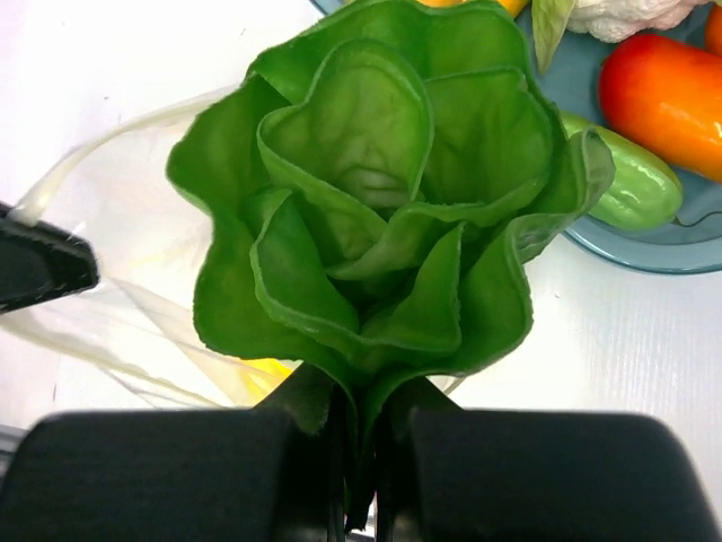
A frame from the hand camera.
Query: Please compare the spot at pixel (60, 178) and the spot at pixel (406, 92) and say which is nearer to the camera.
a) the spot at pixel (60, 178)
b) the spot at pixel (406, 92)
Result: b) the spot at pixel (406, 92)
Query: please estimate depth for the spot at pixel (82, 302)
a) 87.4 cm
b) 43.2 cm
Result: b) 43.2 cm
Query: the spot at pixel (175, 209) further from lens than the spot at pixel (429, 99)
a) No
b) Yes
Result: b) Yes
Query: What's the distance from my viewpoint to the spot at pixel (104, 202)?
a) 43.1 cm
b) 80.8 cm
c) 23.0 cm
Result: a) 43.1 cm
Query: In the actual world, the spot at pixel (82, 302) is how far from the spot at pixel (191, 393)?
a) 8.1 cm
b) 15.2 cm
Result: b) 15.2 cm
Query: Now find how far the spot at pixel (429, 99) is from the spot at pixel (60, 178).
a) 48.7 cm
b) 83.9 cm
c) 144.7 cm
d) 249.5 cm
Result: a) 48.7 cm
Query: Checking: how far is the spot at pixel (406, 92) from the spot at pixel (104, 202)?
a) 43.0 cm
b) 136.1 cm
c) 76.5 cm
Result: a) 43.0 cm
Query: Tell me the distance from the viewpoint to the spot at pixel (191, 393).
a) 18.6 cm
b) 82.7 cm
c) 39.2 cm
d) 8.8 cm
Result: c) 39.2 cm
